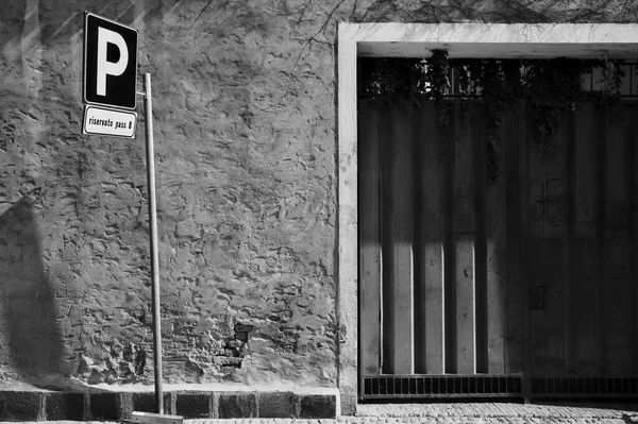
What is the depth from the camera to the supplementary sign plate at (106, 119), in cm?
555.1
